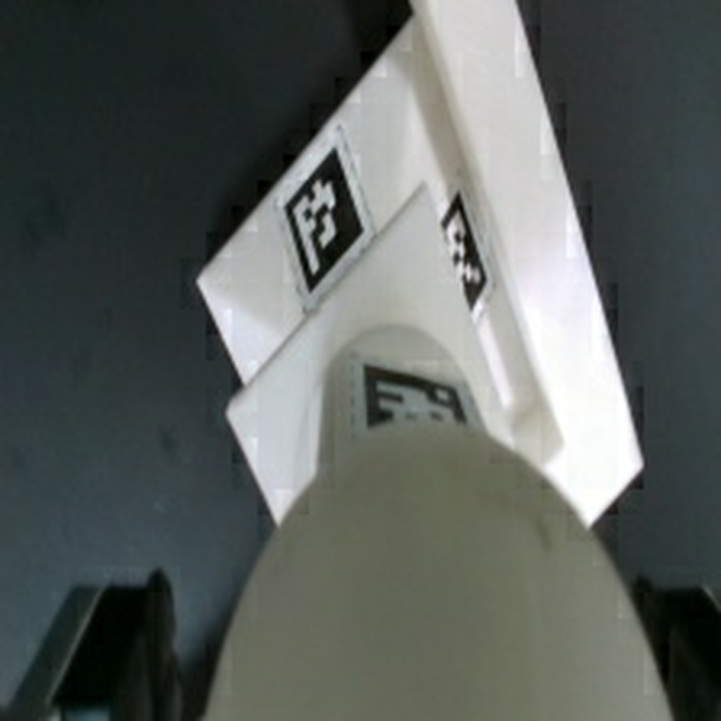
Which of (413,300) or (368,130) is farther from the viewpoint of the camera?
(368,130)

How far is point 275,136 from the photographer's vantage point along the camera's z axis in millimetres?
174

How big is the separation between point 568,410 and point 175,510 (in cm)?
14.6

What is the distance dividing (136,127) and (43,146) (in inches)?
1.23

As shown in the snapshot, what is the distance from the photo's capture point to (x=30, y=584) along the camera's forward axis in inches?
7.87

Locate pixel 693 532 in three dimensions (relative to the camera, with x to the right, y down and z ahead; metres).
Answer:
(0.136, 0.041, 0.211)

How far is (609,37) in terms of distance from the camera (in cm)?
17.4

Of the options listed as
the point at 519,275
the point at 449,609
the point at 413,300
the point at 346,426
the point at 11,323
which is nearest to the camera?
the point at 449,609

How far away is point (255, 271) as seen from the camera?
16.9 centimetres

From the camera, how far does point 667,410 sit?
0.658 ft

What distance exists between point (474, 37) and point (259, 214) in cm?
7.6

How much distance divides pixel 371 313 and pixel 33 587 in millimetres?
164

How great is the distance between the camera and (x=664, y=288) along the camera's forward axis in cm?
19.2

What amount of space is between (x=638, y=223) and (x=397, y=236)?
115 millimetres

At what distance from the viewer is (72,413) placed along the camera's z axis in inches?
7.40

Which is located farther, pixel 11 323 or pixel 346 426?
pixel 11 323

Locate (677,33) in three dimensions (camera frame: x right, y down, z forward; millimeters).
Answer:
(107, -62, 175)

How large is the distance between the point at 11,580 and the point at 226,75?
5.56 inches

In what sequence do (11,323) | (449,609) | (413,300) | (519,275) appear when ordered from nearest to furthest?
(449,609) < (413,300) < (519,275) < (11,323)

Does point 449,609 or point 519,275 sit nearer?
point 449,609

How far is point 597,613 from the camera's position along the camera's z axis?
63 millimetres

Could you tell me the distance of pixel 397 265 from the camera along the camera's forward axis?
12.0cm

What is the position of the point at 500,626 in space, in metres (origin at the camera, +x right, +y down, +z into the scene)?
(0.016, 0.018, 0.061)
